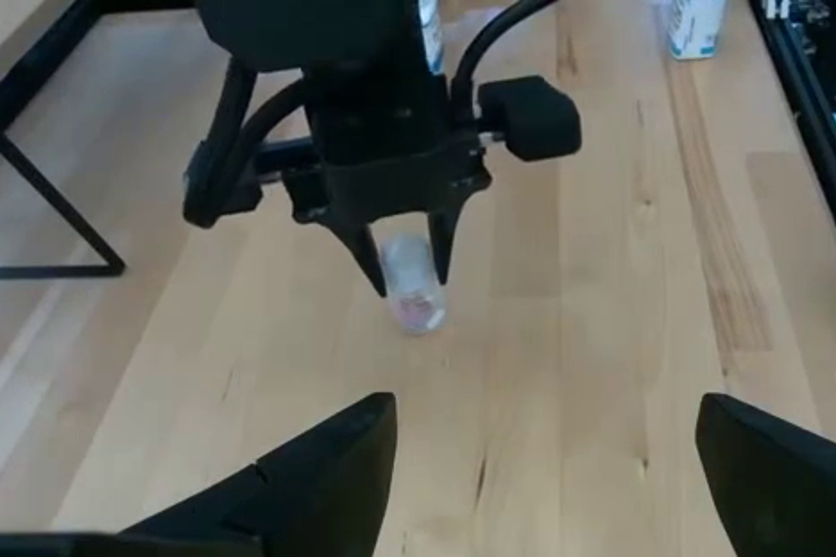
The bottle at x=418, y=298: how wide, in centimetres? Probably around 3.0 centimetres.
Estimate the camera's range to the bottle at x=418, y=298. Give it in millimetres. 347 millimetres, roughly.
